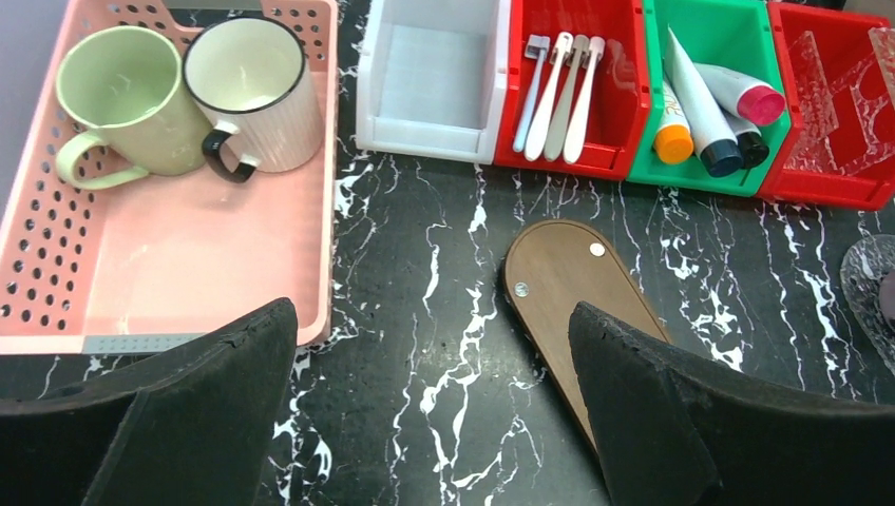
(1) How far are you from the tray at column 138, row 263? Measure from the fingertips. Roughly is fine.
Solution: 33 centimetres
(2) how far r the fingers from the orange cap
Roughly is fine.
Solution: 31 centimetres
(3) fingertips—the mug at column 247, row 73 distance? Roughly is fine.
Solution: 30 centimetres
